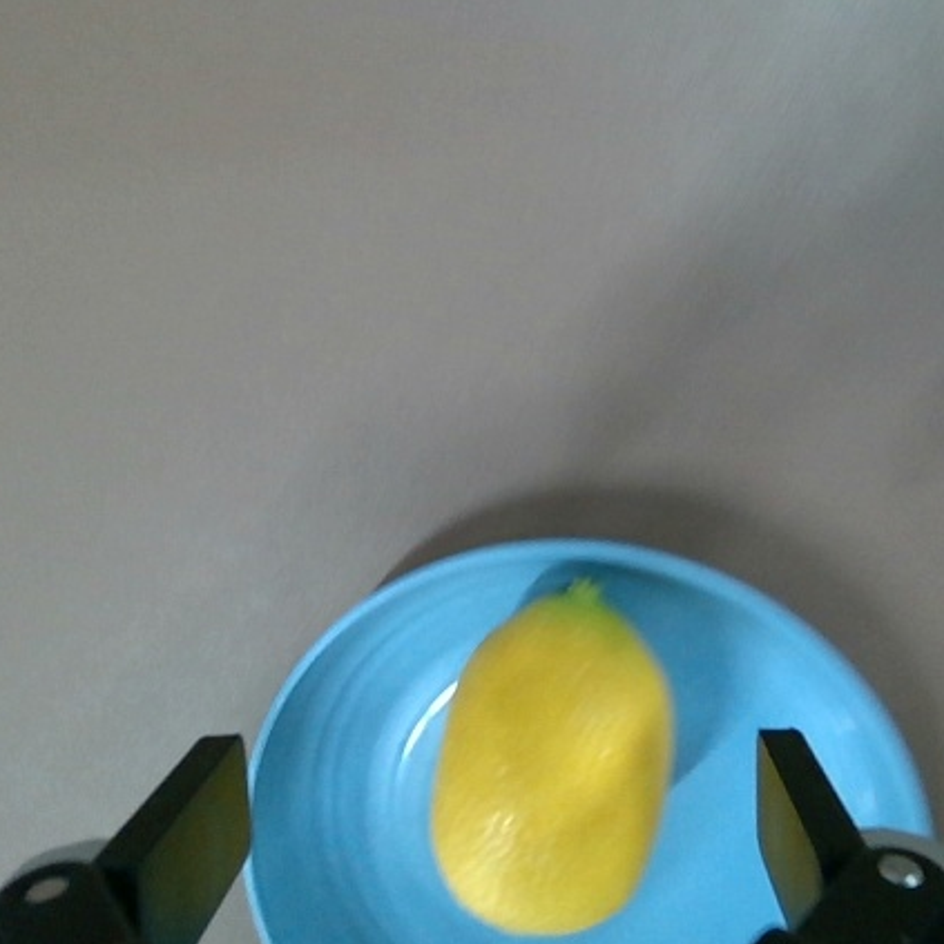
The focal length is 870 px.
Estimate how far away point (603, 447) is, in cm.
24.9
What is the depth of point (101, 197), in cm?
25.4
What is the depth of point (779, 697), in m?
0.24
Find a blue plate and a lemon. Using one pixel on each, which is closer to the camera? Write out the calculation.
Blue plate: pixel (344, 882), depth ≈ 26.1 cm
Lemon: pixel (559, 748), depth ≈ 21.2 cm
Depths: 21.2 < 26.1
Closer: lemon
